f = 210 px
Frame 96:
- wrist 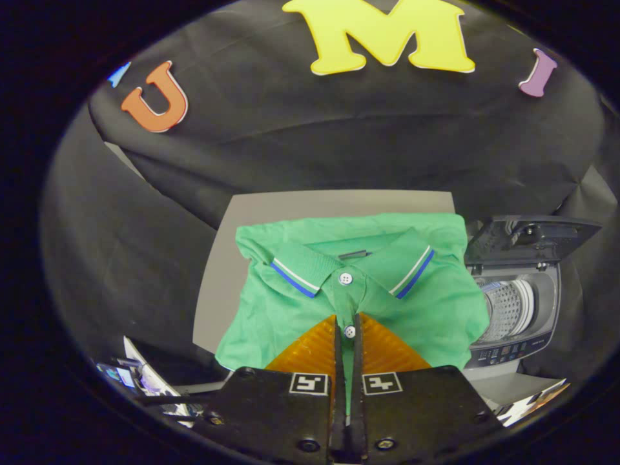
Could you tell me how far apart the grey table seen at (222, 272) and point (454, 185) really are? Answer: About 83.4cm.
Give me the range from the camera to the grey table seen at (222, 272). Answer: I'd estimate 27.6cm.
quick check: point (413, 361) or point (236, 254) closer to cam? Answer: Point (413, 361) is the nearer one.
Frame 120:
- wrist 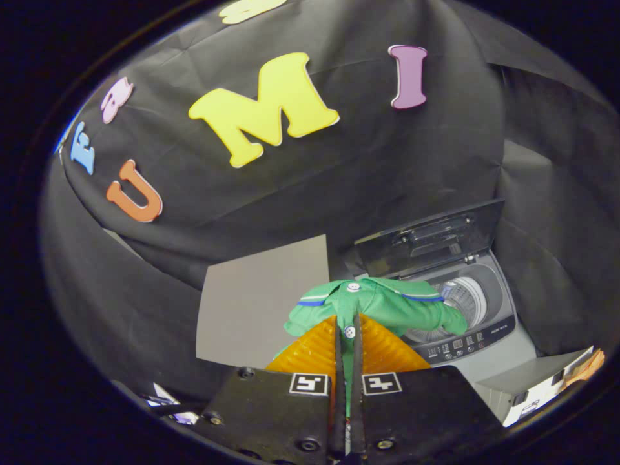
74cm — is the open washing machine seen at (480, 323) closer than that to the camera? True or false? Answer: true
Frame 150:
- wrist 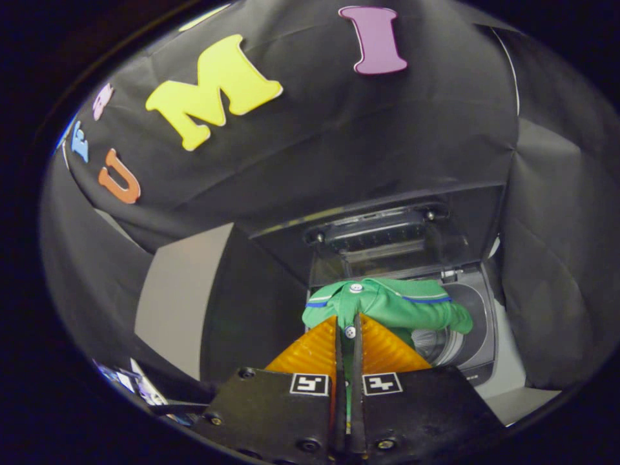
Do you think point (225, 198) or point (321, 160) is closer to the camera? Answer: Point (321, 160) is nearer.
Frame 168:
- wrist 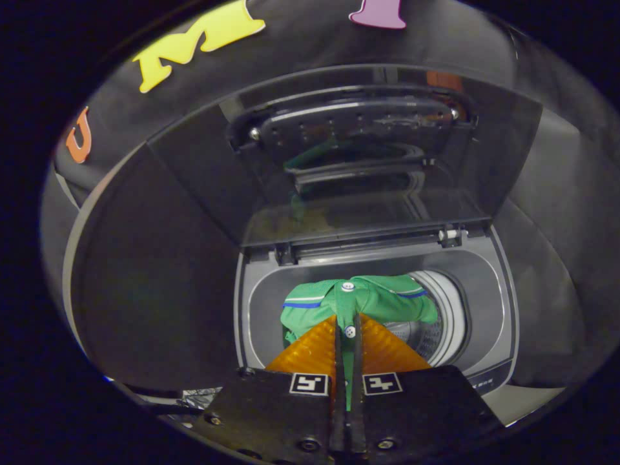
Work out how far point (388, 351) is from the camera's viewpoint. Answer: Its depth is about 8.5cm.
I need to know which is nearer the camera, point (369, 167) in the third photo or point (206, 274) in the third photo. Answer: Looks like point (206, 274) in the third photo.
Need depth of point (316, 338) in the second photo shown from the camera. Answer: Somewhere near 10.6cm.
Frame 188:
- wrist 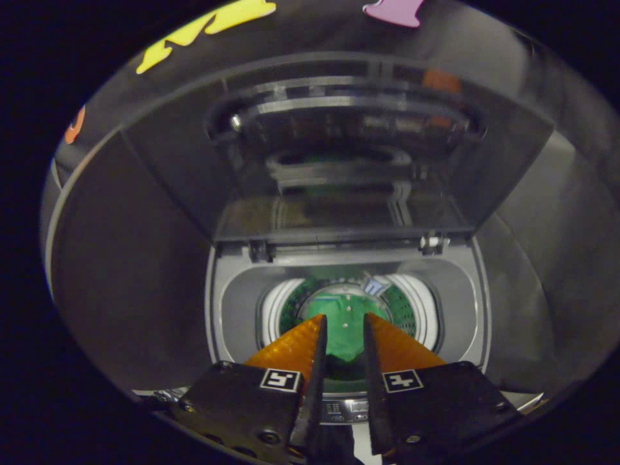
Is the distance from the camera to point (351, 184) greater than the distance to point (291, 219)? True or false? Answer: false
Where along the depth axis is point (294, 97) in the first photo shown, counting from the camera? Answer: Maybe 40.1cm.
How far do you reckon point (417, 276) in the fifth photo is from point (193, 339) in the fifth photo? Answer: I get 31.7cm.
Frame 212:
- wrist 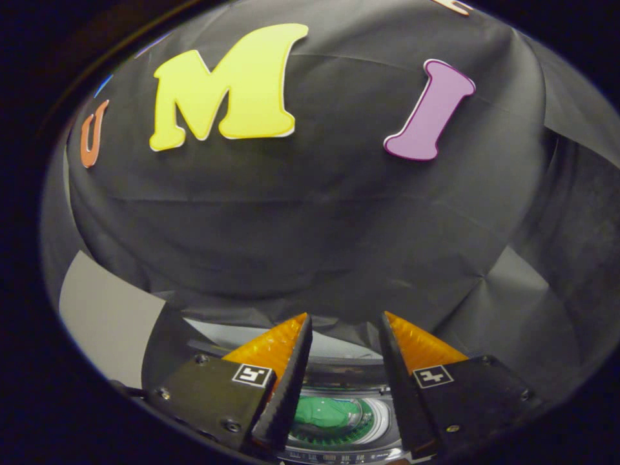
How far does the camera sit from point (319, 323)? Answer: About 100.7cm from the camera.
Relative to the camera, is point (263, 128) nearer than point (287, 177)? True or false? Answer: true
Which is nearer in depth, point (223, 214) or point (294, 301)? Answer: Pretty sure it's point (223, 214).
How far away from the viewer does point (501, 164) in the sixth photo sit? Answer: Its depth is about 27.5cm.
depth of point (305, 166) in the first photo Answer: I'd say 66.6cm.
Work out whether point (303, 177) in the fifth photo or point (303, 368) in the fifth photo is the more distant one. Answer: It's point (303, 177) in the fifth photo.
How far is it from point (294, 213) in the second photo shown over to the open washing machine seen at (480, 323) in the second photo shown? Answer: They're about 76.1cm apart.
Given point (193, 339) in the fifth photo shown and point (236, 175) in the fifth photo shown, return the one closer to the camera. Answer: Point (236, 175) in the fifth photo shown, it seems.
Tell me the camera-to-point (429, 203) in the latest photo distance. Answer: Close to 44.7cm.
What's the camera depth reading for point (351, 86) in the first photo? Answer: It's about 34.7cm away.
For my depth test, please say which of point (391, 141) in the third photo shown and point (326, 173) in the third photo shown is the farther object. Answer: Point (326, 173) in the third photo shown is the more distant one.
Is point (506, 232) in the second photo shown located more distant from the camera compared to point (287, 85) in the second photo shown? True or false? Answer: true
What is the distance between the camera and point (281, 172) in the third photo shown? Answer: Roughly 62.4cm from the viewpoint.
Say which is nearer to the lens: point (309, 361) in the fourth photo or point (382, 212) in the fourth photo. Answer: The nearer one is point (309, 361) in the fourth photo.
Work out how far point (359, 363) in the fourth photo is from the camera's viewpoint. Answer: Somewhere near 7.8cm.
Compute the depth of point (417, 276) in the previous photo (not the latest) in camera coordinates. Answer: 23.1cm or so.
